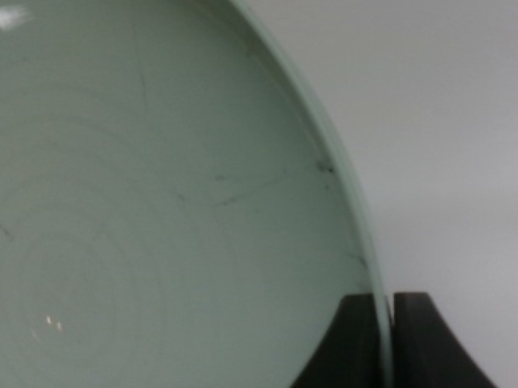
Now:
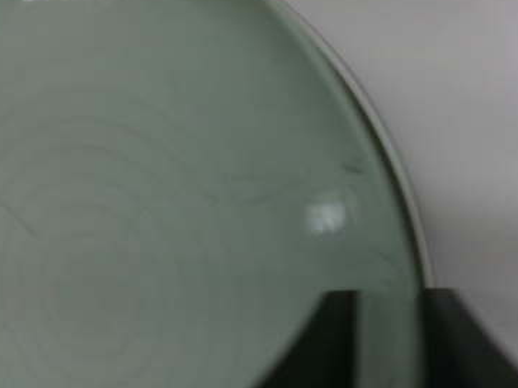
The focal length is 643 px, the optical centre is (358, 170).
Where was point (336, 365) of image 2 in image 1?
on the gripper
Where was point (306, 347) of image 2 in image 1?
on the gripper
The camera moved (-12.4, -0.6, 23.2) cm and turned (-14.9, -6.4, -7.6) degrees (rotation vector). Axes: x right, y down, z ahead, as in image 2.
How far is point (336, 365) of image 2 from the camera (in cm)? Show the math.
Same point in image 1: it moves with the camera, so can't triangulate
Depth ≈ 8.9 cm
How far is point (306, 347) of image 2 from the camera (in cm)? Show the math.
Same point in image 1: it moves with the camera, so can't triangulate
Depth ≈ 9.3 cm
